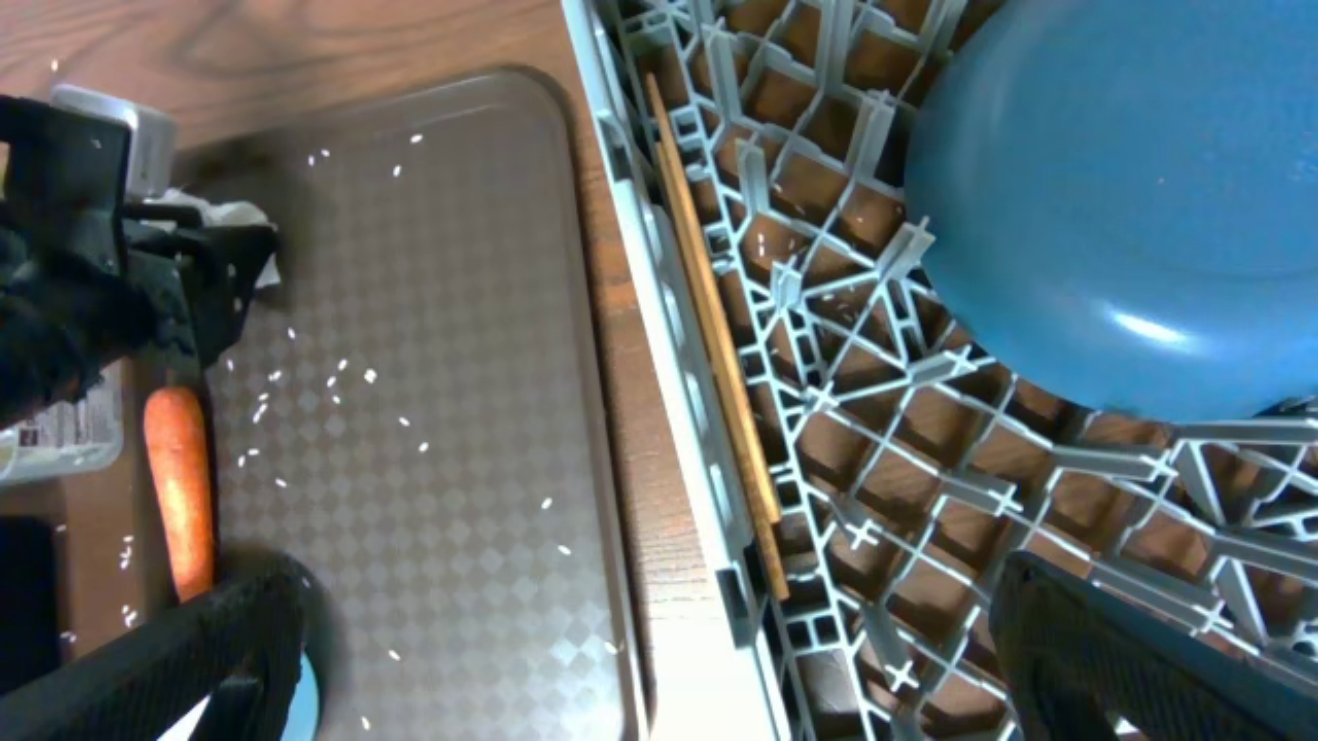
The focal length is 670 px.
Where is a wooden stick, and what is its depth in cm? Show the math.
Pixel: (762, 497)
Opposite edges: (644, 84), (788, 593)
Size in pixels = √((788 - 644)² + (593 - 84)²) = 529 px
Real size ≈ 27.6 cm
Depth = focal length × real size / size in pixels = 670 × 27.6 / 529 = 35.0 cm
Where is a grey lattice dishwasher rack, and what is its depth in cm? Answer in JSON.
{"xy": [861, 363], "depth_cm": 33.4}
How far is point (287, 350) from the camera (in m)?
0.405
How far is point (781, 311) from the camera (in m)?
0.335
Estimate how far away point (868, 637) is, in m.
0.299
